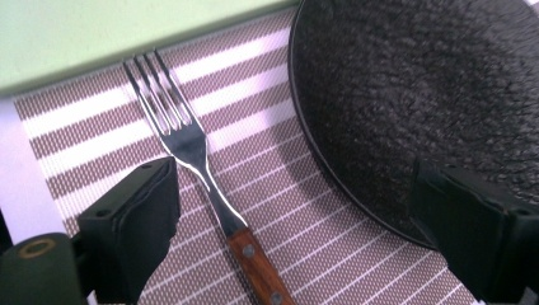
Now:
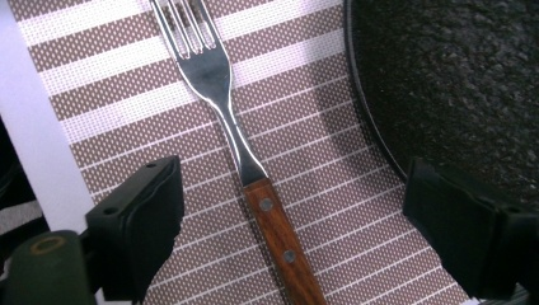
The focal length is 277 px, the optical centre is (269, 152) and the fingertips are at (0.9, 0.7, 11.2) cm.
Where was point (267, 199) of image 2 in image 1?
[248, 245]
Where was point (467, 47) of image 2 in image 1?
[391, 101]
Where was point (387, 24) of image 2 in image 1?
[325, 91]
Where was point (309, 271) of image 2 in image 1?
out of view
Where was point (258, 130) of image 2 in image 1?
[234, 186]
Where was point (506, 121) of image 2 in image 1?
[436, 153]
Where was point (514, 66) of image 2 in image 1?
[429, 111]
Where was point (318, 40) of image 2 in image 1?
[275, 108]
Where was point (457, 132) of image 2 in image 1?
[399, 167]
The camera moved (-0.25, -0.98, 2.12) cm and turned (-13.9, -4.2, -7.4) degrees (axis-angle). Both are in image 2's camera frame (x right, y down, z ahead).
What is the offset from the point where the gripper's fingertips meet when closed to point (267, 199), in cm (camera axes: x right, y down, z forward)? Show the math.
In image 1: (248, 245)
Lens distortion: small
Corrected for the turn = (248, 245) rotated by (13.9, 4.2, 7.4) degrees = (262, 173)
Disparity in y = 173 − 199 = -26 px
Pixels from centre = 173 − 152 = 21 px
Depth = (focal length × move down − pixels from centre × move ahead) ÷ disparity = (277 × (-0.98) − 21 × 2.12) ÷ (-26) = (-271.46 − 44.52) ÷ (-26) = -315.98 ÷ (-26) = 12.2 cm
Right of the camera = (x − centre x) × depth ÷ focal length = (267 − 269) × 12.2 ÷ 277 = -0.1 cm
Down from the camera = (y − centre y) × depth ÷ focal length = (199 − 152) × 12.2 ÷ 277 = 2.1 cm
Offset = (right, down, depth) − fingertips = (-0.1, 2.1, 12.2) − (0.9, 0.7, 11.2) = (-1.0, 1.4, 1.0) cm
Between the fingers? maybe
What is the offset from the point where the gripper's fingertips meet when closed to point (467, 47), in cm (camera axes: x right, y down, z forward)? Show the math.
In image 1: (391, 101)
Lens distortion: small
Corrected for the turn = (391, 101) rotated by (13.9, 4.2, 7.4) degrees = (437, 43)
Disparity in x = 437 − 467 = -30 px
Pixels from centre = 437 − 269 = 168 px
Depth = (focal length × move right − pixels from centre × move ahead) ÷ disparity = (277 × (-0.25) − 168 × 2.12) ÷ (-30) = (-69.25 − 356.16) ÷ (-30) = -425.41 ÷ (-30) = 14.2 cm
Right of the camera ≈ 10.3 cm
Down from the camera ≈ -5.4 cm
Offset = (right, down, depth) − fingertips = (10.3, -5.4, 14.2) − (0.9, 0.7, 11.2) = (9.4, -6.1, 3.0) cm
Between the fingers? no
